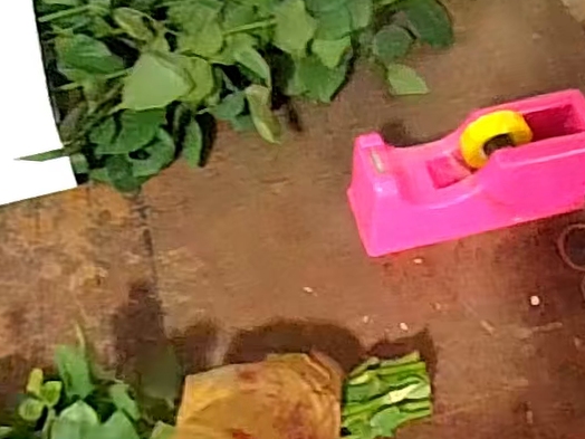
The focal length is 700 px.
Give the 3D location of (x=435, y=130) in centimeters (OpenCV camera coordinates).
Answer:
(13.9, -8.7, 66.8)

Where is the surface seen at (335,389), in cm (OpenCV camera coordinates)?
(2.9, 11.1, 48.1)

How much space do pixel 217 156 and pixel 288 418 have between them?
0.292 m

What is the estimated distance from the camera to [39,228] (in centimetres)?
63.7

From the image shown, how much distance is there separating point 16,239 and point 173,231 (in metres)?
0.141

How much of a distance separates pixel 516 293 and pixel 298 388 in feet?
0.719

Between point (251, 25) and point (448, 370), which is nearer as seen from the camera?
point (448, 370)

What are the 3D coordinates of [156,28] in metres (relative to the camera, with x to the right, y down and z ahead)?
(-0.122, -0.171, 0.608)

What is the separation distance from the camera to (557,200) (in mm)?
582

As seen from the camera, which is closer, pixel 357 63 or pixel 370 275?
pixel 370 275

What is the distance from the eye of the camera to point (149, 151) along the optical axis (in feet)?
2.115

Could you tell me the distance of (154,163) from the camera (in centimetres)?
65.3

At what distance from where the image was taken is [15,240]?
0.630m

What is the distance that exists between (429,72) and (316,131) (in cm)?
13.9

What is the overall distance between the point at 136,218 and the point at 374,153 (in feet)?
0.758

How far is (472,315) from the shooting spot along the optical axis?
0.574 metres

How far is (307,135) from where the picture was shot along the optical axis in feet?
2.190

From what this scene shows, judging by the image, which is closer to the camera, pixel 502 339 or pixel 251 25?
pixel 502 339

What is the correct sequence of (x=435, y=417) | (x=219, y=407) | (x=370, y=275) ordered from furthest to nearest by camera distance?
(x=370, y=275)
(x=435, y=417)
(x=219, y=407)

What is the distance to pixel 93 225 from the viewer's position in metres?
0.635

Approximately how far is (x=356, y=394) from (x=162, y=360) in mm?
161

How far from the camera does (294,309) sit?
0.584 metres

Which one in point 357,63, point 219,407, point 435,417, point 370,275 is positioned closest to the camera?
point 219,407
